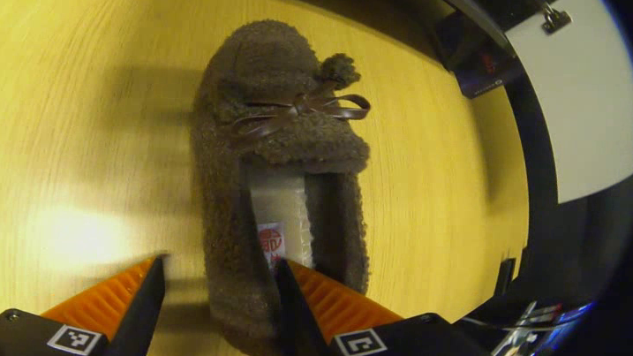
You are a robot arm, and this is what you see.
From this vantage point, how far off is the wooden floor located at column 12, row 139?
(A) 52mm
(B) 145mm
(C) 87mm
C
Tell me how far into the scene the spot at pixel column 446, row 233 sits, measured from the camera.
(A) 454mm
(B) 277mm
B
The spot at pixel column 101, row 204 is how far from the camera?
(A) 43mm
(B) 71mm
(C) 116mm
C
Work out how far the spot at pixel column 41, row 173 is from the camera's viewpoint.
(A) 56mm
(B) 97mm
B
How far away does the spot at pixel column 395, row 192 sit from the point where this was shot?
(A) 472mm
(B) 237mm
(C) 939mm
B
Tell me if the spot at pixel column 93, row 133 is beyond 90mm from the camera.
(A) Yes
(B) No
A
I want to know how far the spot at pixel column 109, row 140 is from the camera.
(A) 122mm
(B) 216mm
A
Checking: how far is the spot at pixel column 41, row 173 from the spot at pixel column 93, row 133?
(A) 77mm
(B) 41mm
B
